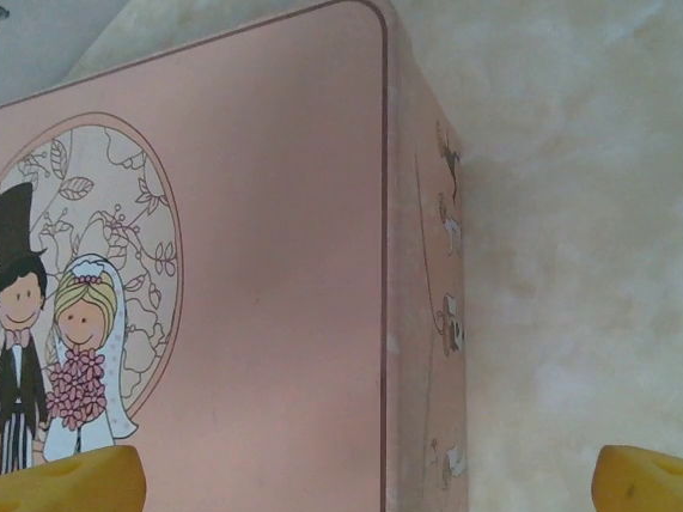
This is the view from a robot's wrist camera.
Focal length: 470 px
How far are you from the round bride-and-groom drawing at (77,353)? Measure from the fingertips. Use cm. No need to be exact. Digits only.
12
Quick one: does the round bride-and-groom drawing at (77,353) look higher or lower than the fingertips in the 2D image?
higher
